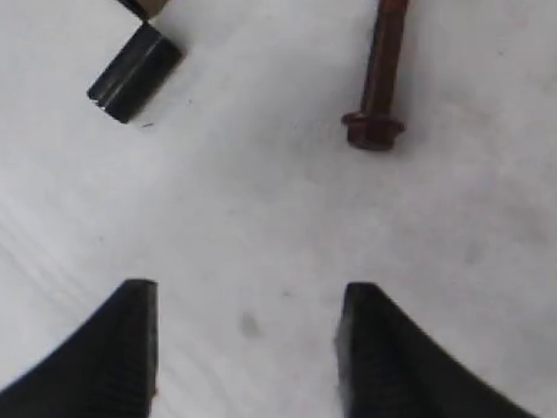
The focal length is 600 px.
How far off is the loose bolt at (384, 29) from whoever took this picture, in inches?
approximately 7.9 in
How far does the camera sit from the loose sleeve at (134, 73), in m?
approximately 0.206 m
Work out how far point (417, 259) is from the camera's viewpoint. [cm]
approximately 20.7 cm
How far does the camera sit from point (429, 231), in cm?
approximately 20.6 cm
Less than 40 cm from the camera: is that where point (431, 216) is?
yes
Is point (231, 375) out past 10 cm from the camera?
yes
